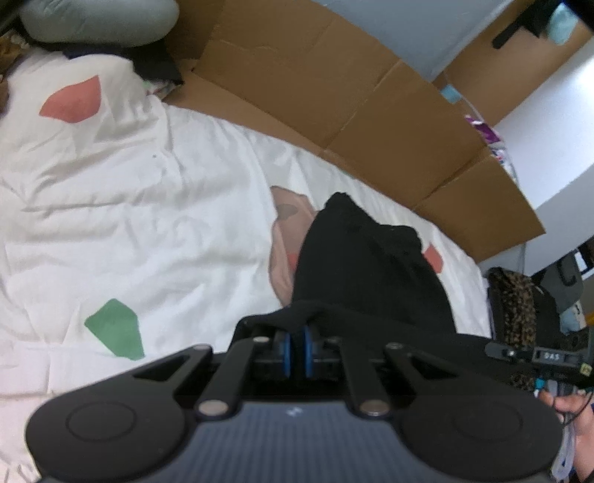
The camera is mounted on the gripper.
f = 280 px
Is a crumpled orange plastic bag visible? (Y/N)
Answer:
N
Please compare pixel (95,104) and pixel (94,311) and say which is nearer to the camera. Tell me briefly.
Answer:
Of pixel (95,104) and pixel (94,311), the lower depth value goes to pixel (94,311).
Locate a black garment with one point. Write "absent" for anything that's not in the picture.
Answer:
(367,260)
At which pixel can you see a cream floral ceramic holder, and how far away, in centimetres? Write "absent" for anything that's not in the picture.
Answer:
absent
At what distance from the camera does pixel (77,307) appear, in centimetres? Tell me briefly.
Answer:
The distance between the lens and pixel (77,307) is 16.1 centimeters.
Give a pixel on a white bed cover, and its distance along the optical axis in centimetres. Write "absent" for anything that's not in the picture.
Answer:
(148,207), 23.1 centimeters
